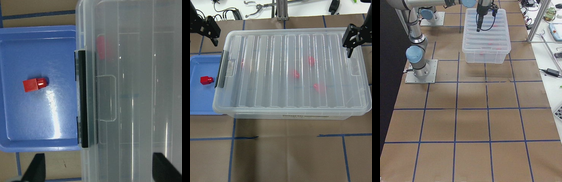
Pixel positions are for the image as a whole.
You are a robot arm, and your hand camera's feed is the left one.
the red block located at (34,84) depth value:
457mm.
TCP correction for the red block located at (34,84):
146mm left, 45mm up.
